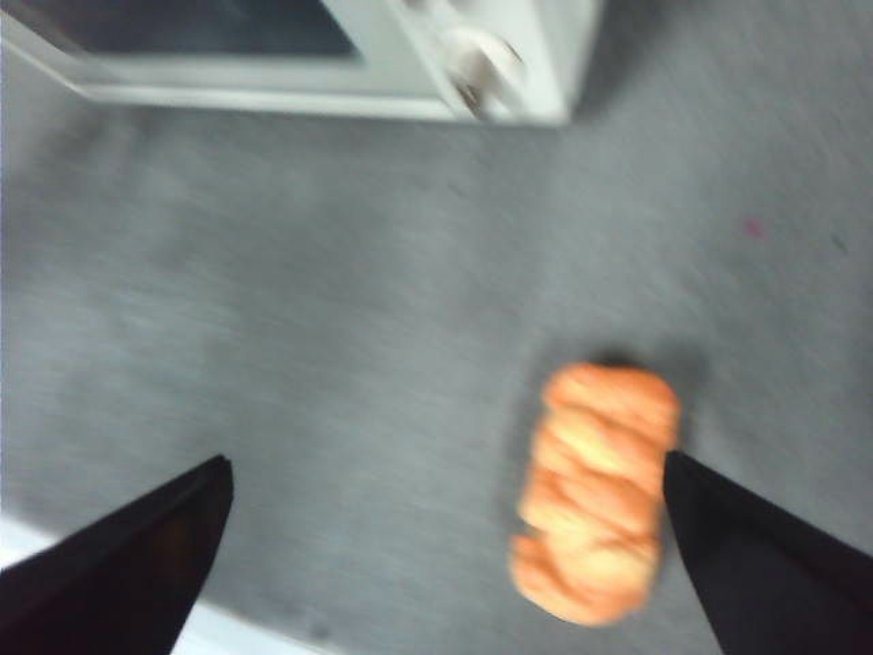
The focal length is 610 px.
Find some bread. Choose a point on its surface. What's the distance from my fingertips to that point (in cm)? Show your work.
Where the fingertips would meet: at (452, 473), depth: about 12.3 cm
Bread: at (598, 490), depth: about 24.8 cm
Ahead = object depth - fingertip depth = 24.8 - 12.3 = 12.5 cm
Right of the fingertips: about 6.0 cm
Down from the fingertips: about 3.7 cm
Distance = sqrt(ahead^2 + right^2 + down^2) = sqrt(12.5^2 + 6.0^2 + 3.7^2) = 14.4 cm
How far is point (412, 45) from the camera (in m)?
0.29
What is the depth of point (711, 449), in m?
0.28
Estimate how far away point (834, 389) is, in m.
0.27
